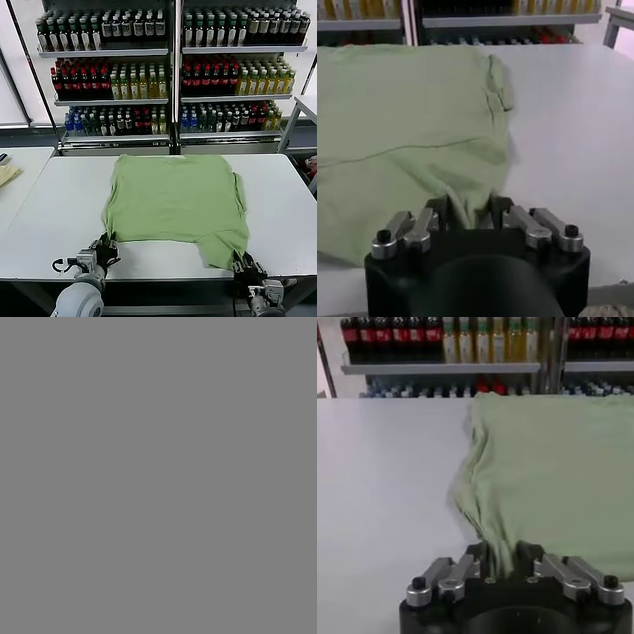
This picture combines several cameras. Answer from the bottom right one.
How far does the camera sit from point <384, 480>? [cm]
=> Depth: 30.6 cm.
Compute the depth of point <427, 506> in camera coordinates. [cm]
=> I'd say 27.2 cm.
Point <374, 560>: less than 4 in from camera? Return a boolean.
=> False
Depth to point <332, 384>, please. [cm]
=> The camera is 126.9 cm from point <332, 384>.
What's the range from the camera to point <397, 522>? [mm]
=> Close to 254 mm.
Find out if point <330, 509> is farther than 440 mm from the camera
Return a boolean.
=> False
